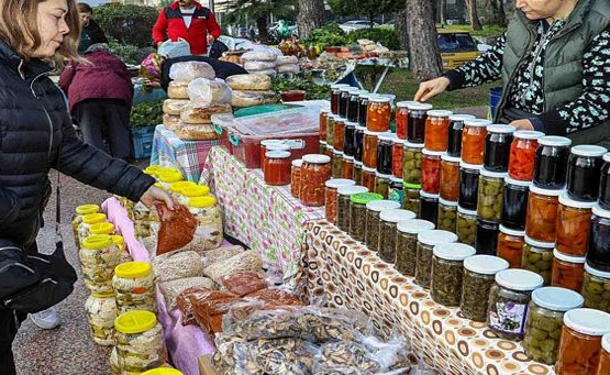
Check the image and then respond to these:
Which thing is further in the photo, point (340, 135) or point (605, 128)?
point (340, 135)

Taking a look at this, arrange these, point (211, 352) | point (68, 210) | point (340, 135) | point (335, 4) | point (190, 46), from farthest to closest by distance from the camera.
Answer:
point (335, 4) → point (190, 46) → point (68, 210) → point (340, 135) → point (211, 352)

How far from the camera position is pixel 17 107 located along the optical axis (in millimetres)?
1709

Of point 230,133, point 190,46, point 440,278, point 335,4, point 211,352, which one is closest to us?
point 440,278

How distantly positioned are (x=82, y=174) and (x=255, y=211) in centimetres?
109

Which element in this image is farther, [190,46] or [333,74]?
[190,46]

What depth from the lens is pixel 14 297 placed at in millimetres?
1754

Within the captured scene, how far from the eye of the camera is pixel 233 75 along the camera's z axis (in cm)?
499

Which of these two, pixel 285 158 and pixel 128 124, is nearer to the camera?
pixel 285 158

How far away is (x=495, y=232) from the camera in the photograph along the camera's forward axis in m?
1.70

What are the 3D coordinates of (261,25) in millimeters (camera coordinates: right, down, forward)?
(-1060, -3886, 14079)

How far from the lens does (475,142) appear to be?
1.76 metres

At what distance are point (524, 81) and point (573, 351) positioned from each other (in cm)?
147

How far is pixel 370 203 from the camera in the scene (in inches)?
78.1

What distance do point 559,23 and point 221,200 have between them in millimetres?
2226

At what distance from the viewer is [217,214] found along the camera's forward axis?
3245 millimetres

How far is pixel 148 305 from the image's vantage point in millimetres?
2626

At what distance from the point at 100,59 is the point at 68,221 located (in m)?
1.54

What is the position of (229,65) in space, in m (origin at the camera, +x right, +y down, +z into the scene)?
(-0.68, -1.09, 5.21)

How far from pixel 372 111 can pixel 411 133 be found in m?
0.31

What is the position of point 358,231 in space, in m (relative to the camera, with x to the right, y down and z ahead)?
(0.19, 0.16, 2.13)

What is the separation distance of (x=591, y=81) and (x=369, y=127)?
0.82m

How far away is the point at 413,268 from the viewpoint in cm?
180
